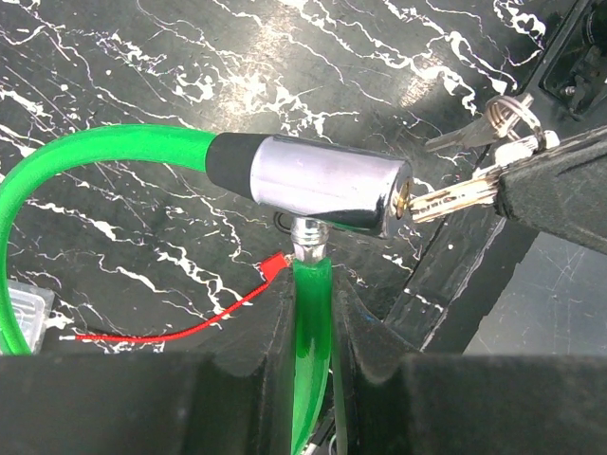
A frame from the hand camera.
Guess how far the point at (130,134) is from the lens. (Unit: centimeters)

11.7 cm

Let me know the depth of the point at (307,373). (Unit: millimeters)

135 mm

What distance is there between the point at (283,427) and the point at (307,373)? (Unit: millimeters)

48 mm

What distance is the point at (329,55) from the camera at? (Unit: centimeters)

45.8 cm

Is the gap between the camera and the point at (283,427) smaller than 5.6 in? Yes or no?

Yes

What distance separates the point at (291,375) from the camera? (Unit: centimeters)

11.0 cm

